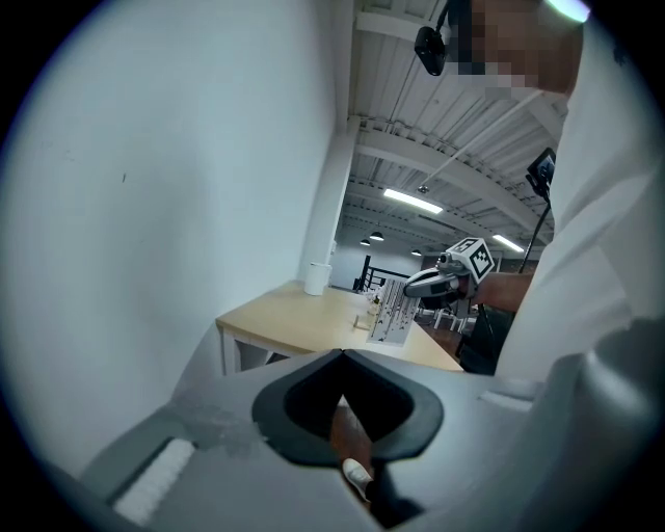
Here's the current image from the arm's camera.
Q: What's the distance to the point at (298, 296) from the camera position? Answer in m.
A: 1.00
Q: nearer the camera? the point at (390, 215) or the point at (460, 310)
A: point at (460, 310)
Q: How far would I have to move to get from the point at (390, 215) to the point at (404, 293) in a straight line? Answer in m.
A: 4.11
Q: Depth of the point at (334, 179) from the viewer? Answer in m.
A: 1.63
Q: Give me the range from the camera to the point at (358, 243). Answer in m.
A: 4.07
Q: How far from the camera would you say the point at (404, 293) is? Answer in m.
A: 0.30
Q: What's the distance from my viewpoint to the point at (354, 274)? Answer in m.
A: 4.14
Q: how far apart the point at (358, 243) and the point at (460, 310)
Answer in m.
A: 3.88
